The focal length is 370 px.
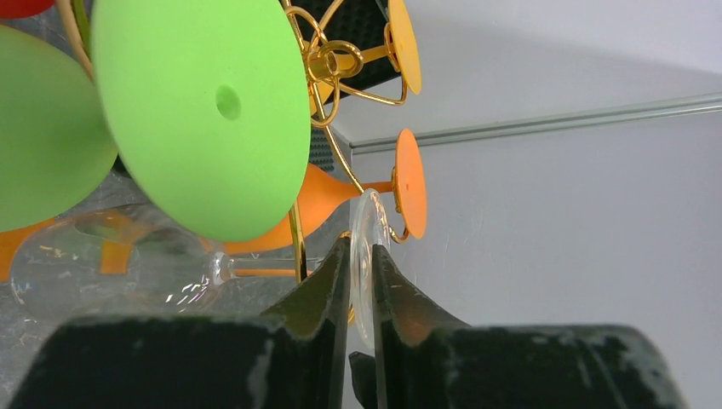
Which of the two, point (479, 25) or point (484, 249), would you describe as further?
point (484, 249)

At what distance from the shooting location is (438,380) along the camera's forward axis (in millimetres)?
31

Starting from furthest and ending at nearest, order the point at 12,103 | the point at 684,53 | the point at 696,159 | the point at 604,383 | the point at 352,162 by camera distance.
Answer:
the point at 352,162 > the point at 696,159 > the point at 684,53 > the point at 12,103 > the point at 604,383

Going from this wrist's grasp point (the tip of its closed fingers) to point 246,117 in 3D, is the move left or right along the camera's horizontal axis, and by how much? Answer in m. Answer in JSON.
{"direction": "left", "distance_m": 0.031}

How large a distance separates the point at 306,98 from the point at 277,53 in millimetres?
18

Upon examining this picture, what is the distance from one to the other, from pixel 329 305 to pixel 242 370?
55 mm

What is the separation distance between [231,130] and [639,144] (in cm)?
92.6

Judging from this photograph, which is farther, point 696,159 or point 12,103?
point 696,159

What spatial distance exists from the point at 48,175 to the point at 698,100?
3.327ft

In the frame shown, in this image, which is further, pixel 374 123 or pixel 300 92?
pixel 374 123

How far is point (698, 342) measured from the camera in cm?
66.4

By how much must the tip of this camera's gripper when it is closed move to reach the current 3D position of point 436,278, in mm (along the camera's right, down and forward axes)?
(167, 153, 725)

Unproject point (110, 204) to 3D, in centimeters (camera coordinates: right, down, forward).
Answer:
(-27.8, -0.1, 39.5)

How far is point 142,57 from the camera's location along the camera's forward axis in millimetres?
73

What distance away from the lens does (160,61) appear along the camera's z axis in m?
0.077

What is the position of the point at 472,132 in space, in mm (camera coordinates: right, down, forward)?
(262, -181, 908)

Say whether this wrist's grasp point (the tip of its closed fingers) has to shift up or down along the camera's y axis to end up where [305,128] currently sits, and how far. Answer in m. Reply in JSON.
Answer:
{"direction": "up", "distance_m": 0.045}

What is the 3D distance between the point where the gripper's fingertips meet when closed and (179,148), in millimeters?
86

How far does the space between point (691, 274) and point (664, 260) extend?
0.047 m

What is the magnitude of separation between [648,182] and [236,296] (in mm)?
829

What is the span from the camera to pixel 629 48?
2.021 feet

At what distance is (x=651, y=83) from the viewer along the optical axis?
703mm

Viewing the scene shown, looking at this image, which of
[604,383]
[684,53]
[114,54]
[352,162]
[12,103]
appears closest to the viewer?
[604,383]

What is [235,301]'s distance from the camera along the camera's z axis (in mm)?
562

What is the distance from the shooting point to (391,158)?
99.3 cm

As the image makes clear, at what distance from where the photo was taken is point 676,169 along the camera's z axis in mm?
741

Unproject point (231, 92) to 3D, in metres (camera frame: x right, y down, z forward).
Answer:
(-0.035, -0.029, 0.095)
